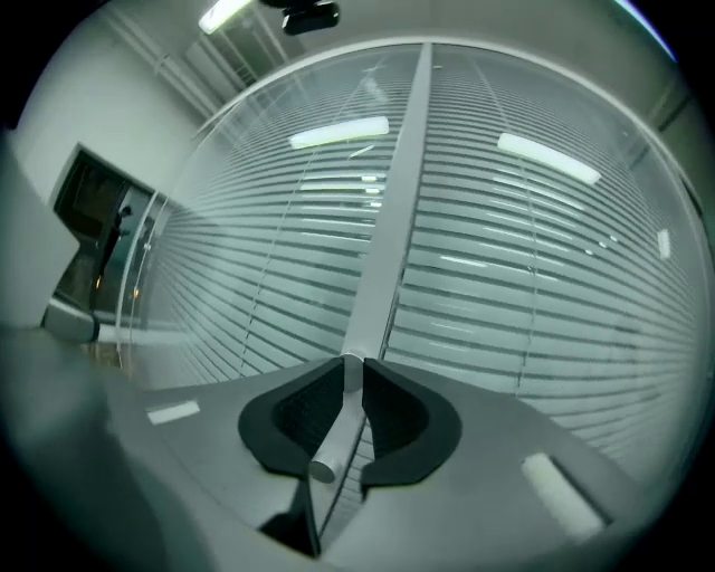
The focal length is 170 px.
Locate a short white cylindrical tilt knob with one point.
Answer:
(325,466)

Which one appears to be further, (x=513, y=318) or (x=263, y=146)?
(x=263, y=146)

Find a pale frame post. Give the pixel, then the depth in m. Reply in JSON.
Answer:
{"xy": [391, 201], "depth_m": 0.184}

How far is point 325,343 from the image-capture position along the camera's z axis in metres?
0.193

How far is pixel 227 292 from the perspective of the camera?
25.8cm

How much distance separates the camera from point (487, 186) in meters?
0.172

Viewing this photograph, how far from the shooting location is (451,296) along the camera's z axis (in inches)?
6.35

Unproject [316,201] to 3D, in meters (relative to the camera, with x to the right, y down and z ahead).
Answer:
(-0.064, -0.126, 0.245)

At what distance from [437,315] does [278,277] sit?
0.697ft

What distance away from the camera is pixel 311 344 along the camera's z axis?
0.646 feet

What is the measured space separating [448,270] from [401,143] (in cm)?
19.6

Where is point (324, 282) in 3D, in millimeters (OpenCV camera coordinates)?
(-42, 0, 211)

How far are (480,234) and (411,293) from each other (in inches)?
4.27

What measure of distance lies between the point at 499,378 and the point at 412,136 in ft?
1.081

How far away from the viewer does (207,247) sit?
0.312 meters

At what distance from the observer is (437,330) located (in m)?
0.158

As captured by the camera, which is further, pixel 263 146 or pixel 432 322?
pixel 263 146

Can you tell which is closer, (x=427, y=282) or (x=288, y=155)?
(x=427, y=282)

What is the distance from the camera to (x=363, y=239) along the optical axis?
0.682 feet
